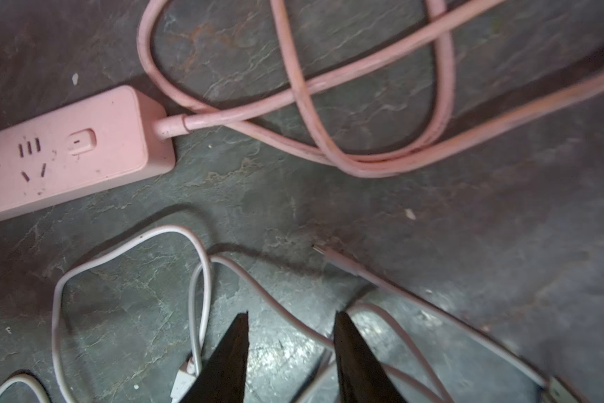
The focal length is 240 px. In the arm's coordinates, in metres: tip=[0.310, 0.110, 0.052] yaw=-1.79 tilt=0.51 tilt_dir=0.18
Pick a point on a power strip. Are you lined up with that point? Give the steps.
Power strip: at (88, 148)
Spot straight below the gripper: (304, 288)
Gap right in the image: about -0.113 m
Gap up in the image: about 0.073 m
Image right, in the arm's axes = (cos(yaw), sin(yaw)) = (cos(-1.79), sin(-1.79)) = (-0.217, -0.976)
Image up, in the arm's axes = (-sin(yaw), cos(yaw)) = (0.976, -0.217)
Move = gap right * image right + gap up * image up = -0.113 * (-0.217, -0.976) + 0.073 * (0.976, -0.217) = (0.096, 0.094) m
Goal = tip + move = (0.310, 0.110) + (0.096, 0.094) = (0.406, 0.204) m
Distance to move = sqrt(0.096^2 + 0.094^2) = 0.134 m
Lined up (within 0.02 m)? 0.134 >= 0.02, so no
